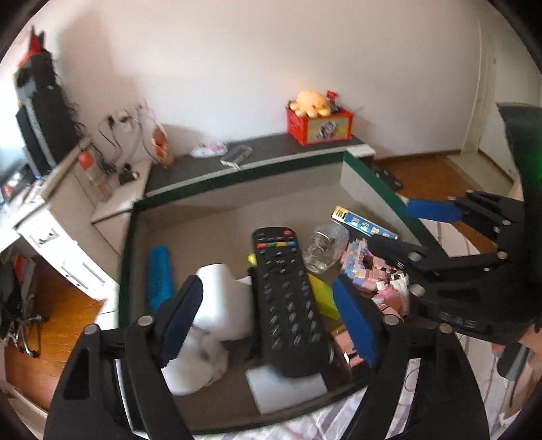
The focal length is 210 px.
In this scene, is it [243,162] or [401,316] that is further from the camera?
[243,162]

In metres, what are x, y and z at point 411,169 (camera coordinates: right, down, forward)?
(1.341, -0.493, 1.538)

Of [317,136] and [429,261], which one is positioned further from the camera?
[317,136]

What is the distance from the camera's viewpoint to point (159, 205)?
0.708 ft

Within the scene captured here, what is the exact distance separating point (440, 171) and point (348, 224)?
222.1 centimetres

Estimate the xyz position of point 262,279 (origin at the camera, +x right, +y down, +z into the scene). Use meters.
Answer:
(-0.002, 0.043, 0.155)

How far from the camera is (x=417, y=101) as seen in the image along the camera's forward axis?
117.0 cm

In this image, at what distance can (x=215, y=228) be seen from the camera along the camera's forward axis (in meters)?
0.24

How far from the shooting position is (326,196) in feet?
0.86

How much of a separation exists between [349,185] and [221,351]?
9.35 inches

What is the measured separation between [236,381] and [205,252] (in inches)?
5.25

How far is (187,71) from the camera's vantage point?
2.420 ft

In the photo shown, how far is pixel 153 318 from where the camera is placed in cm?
7.2

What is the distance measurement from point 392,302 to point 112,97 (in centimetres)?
120.4

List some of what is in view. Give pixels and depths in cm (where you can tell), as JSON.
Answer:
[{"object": "white foam block", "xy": [288, 389], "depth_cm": 9.8}, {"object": "black remote", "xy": [285, 298], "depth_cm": 14.2}, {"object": "green-rimmed box", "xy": [238, 175], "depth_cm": 22.8}, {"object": "blue roller", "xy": [158, 274], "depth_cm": 18.6}, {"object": "glass", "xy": [324, 249]}]

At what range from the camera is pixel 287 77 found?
35.48 inches

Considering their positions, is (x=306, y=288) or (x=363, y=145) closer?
(x=306, y=288)

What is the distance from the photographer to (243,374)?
0.421ft
